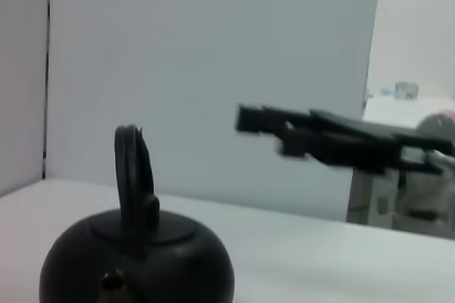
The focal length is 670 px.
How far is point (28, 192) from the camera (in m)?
0.823
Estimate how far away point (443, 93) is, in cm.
263.1
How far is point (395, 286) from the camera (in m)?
0.642
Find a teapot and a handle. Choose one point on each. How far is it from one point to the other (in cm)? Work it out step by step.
Teapot: pixel (135, 282), depth: about 41.2 cm
Handle: pixel (133, 169), depth: about 43.3 cm
Gap across the image: about 6.9 cm
Depth gap = 43.3 - 41.2 = 2.1 cm
Distance = sqrt(gap across the image^2 + depth gap^2) = sqrt(6.9^2 + 2.1^2) = 7.2 cm
